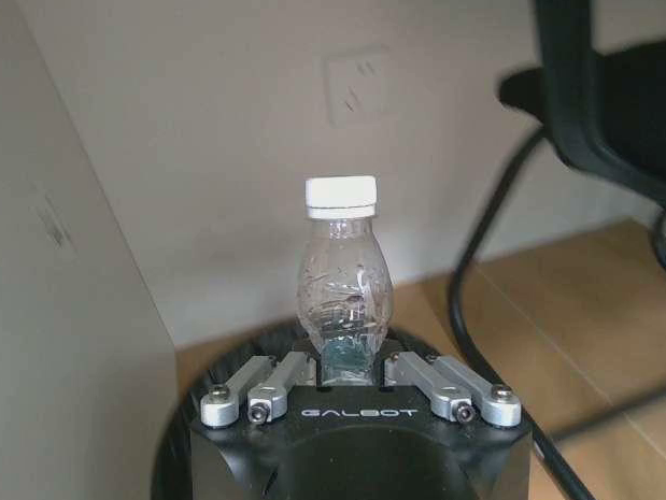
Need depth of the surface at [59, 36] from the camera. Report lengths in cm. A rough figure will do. about 43cm
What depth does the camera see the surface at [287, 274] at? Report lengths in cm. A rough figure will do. about 71cm
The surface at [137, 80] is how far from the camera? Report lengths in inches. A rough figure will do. about 19in
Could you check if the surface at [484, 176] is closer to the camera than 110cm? yes
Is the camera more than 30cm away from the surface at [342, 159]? yes
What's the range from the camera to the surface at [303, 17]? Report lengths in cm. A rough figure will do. about 50cm
